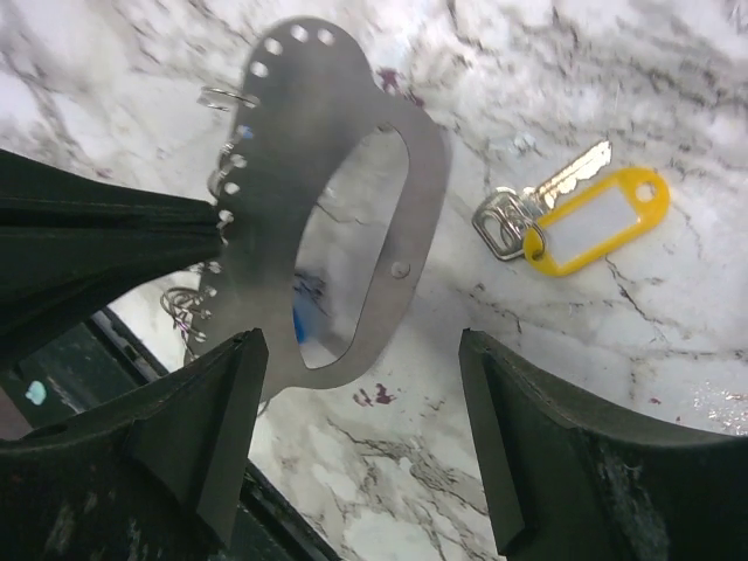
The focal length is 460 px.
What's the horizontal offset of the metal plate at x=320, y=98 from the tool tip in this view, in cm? left by 1.3 centimetres
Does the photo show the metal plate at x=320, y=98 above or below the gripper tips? above
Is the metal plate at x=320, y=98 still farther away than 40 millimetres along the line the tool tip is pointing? yes
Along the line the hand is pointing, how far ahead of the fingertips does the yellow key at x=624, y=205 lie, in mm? ~36 millimetres
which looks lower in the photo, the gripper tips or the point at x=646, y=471 the point at x=646, y=471
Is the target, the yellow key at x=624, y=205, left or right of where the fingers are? right
